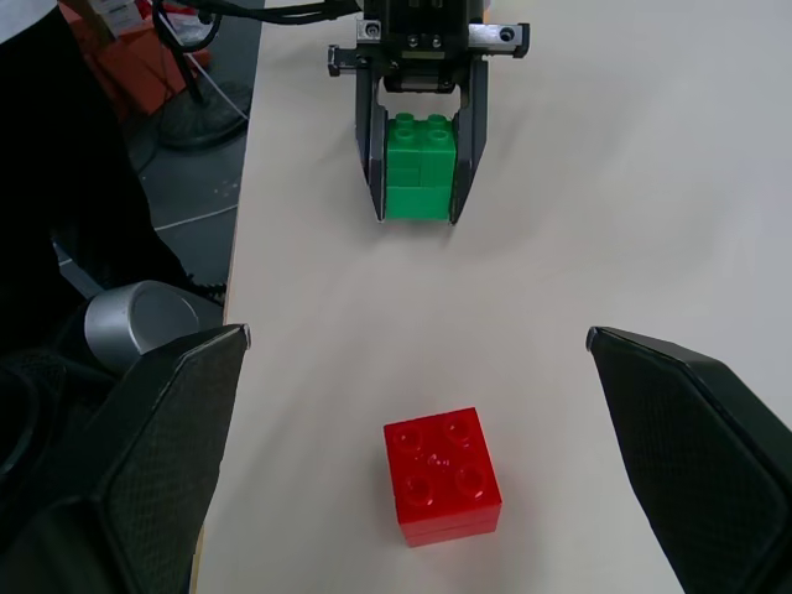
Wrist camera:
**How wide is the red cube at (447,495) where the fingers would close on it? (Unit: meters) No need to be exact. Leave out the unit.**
0.03

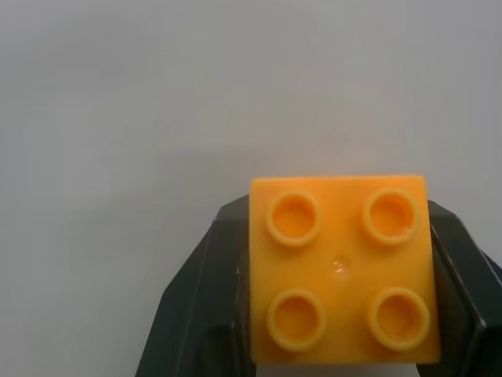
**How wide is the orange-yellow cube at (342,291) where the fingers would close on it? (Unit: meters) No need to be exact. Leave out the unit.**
0.03

